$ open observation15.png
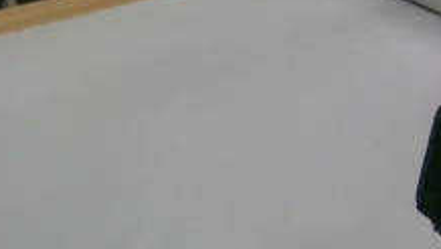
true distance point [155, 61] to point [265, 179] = 14.6cm
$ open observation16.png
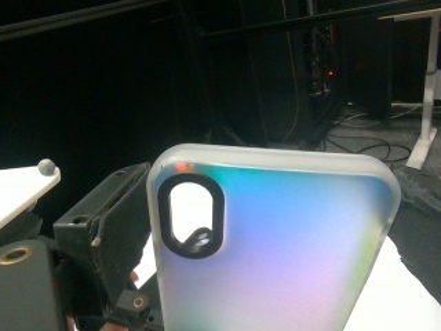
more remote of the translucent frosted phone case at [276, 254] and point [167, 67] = point [167, 67]
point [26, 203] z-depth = 12.7cm
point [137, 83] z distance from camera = 136.6cm
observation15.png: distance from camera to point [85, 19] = 40.6cm
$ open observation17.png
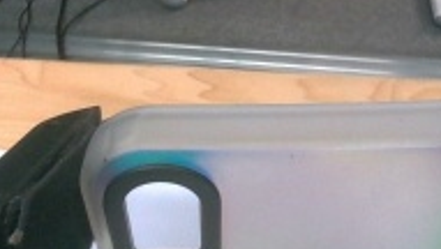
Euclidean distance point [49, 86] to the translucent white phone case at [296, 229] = 31.9cm
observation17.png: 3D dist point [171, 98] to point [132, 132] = 28.6cm
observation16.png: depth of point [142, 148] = 144.2cm
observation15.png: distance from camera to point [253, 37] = 39.9cm
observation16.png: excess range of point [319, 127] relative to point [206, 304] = 173.4cm
